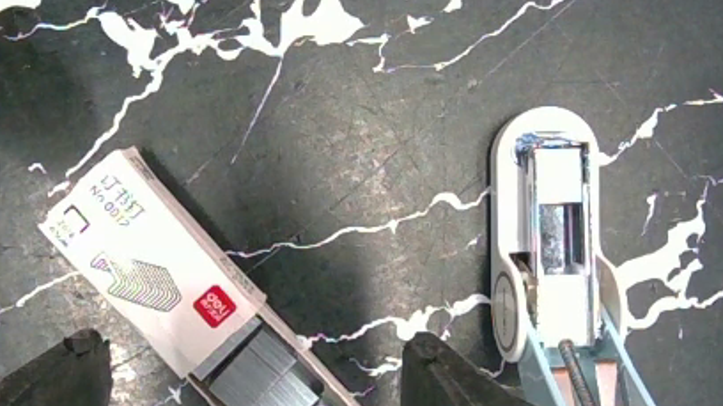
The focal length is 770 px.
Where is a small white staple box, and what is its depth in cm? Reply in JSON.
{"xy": [119, 226], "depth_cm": 19.0}
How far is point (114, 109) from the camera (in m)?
0.21
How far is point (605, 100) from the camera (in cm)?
21.0
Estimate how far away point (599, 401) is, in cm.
18.0
